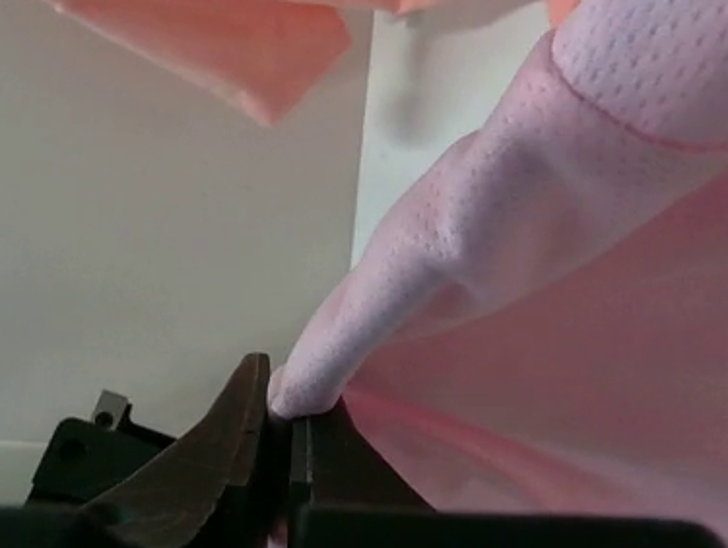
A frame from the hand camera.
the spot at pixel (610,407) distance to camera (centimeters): 17.0
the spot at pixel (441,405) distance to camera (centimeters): 16.0
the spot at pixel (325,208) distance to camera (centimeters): 78.5
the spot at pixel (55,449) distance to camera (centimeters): 22.3
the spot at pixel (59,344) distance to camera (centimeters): 68.3
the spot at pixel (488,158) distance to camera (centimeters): 10.4
